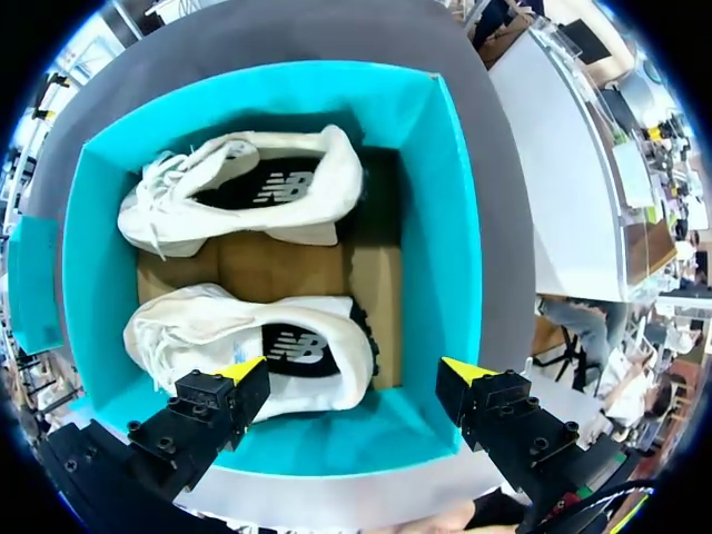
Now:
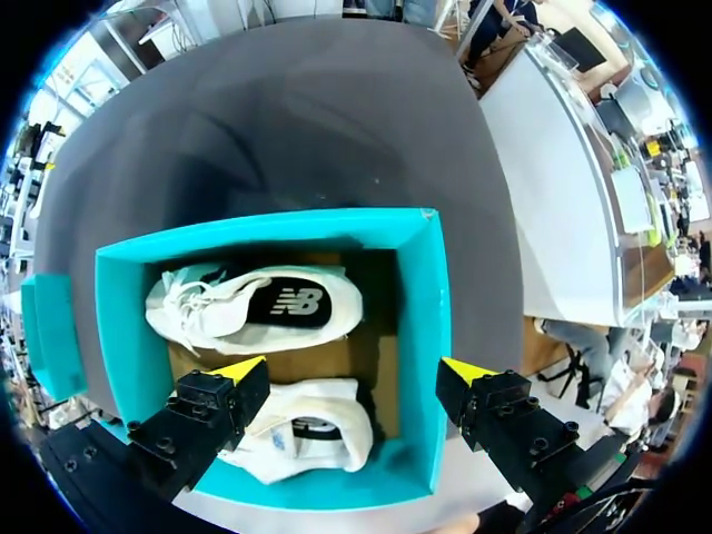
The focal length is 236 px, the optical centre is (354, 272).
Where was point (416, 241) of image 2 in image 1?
[423, 118]
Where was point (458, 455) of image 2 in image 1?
hidden
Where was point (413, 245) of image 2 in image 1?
[419, 126]
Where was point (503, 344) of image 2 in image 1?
[517, 281]
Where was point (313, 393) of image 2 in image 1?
[296, 304]
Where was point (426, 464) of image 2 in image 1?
hidden
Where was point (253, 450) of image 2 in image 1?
hidden
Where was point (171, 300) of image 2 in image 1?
[145, 185]
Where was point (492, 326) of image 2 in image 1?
[505, 257]
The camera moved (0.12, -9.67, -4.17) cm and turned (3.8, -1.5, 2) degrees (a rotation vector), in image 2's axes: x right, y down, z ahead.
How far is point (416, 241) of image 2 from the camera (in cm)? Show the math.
Same point in image 1: (423, 118)
Lens distortion: too large to triangulate
Depth ≈ 21.8 cm
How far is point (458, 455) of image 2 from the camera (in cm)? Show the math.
Same point in image 1: hidden, so can't triangulate
Depth ≈ 30.5 cm
